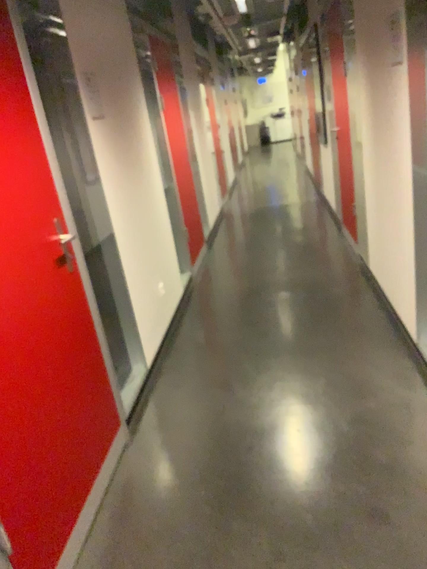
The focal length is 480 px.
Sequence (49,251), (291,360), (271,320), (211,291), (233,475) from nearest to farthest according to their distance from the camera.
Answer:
(49,251) < (233,475) < (291,360) < (271,320) < (211,291)

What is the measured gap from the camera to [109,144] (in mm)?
2635

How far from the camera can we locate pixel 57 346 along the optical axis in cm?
179

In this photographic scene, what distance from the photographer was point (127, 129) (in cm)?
295

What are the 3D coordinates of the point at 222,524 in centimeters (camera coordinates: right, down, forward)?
(4, 90, 176)

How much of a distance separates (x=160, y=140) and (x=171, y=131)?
36 cm

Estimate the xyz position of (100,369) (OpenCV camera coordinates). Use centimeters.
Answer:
(-51, 42, 220)

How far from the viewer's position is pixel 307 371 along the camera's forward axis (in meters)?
2.66

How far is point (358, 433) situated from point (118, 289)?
56.0 inches

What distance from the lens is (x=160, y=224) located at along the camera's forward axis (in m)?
3.49

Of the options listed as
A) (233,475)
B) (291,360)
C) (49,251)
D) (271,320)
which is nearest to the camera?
(49,251)

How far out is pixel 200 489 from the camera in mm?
1955

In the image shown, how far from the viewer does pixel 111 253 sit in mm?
2609

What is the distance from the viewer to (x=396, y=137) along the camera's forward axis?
2.34 metres

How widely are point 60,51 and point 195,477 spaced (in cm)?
204

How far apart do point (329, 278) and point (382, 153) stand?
1.43 meters

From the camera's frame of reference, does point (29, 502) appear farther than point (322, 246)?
No

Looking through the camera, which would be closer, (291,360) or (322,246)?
(291,360)

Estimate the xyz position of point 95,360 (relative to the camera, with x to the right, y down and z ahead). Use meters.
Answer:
(-0.52, 0.37, 2.15)

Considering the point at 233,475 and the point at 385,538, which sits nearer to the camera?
the point at 385,538

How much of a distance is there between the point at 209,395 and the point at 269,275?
1.80 m

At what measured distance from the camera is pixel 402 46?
6.97 ft

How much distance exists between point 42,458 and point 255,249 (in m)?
3.61
